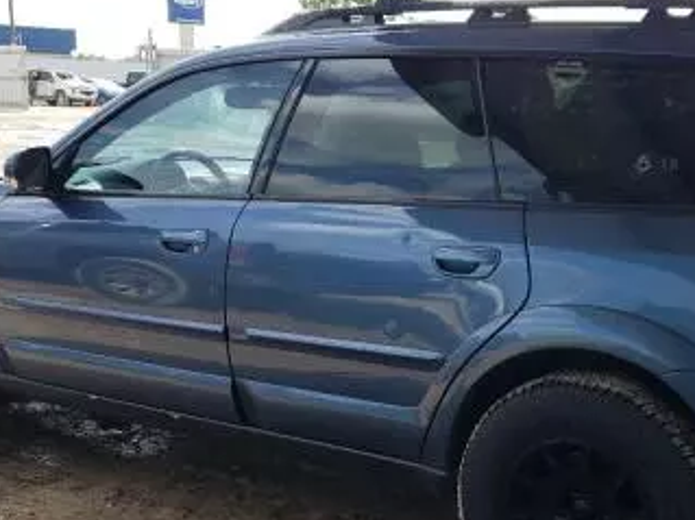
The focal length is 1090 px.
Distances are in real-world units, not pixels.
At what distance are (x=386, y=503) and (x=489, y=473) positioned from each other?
1087 mm

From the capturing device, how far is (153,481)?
14.2 ft

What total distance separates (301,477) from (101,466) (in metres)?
0.85

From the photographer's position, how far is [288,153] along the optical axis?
3618mm

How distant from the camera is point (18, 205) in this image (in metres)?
4.27

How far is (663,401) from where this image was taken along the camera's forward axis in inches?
110

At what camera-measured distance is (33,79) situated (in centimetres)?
4875

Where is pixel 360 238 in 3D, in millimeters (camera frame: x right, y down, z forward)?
(42, -64, 3315)

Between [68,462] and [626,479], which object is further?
[68,462]

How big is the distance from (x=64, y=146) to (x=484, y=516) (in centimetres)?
217

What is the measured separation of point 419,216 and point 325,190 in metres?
0.38

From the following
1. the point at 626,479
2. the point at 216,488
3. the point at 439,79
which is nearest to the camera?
the point at 626,479

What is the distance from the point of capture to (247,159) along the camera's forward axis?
373cm

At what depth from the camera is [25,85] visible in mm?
44413

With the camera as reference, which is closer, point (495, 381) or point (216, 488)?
point (495, 381)

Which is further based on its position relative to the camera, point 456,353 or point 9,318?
point 9,318

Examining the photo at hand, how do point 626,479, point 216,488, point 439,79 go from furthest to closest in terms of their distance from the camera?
point 216,488
point 439,79
point 626,479

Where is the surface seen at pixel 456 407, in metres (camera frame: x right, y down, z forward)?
(0.32, 0.43, 3.14)

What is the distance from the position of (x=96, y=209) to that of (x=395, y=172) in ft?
4.06

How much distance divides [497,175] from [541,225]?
23 cm

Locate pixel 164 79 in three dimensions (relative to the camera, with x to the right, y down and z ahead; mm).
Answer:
(-640, -636, 4024)

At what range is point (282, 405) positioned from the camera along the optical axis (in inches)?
140

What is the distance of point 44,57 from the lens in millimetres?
63606
